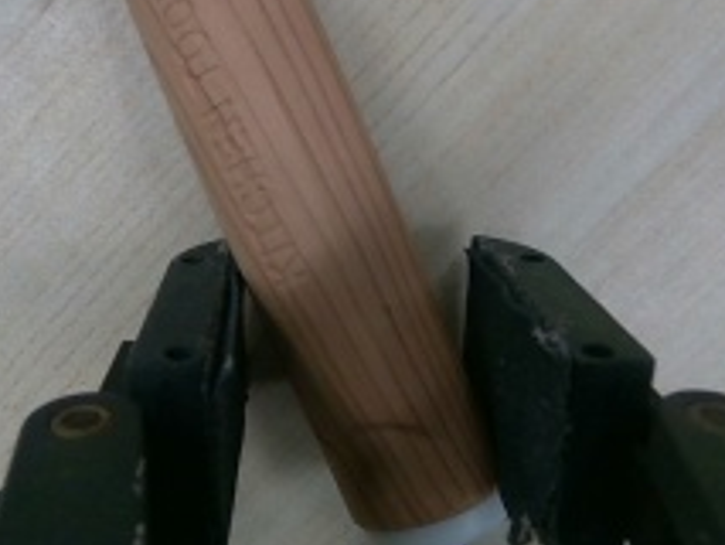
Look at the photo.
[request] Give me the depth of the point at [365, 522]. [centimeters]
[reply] 9.2 cm.
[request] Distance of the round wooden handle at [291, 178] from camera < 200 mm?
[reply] Yes.
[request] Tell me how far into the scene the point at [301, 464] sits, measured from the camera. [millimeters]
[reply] 117 mm.
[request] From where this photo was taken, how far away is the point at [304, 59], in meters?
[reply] 0.084 m.
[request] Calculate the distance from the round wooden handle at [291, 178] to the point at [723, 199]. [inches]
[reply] 2.9 in.
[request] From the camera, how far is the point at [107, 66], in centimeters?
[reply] 10.3 cm.
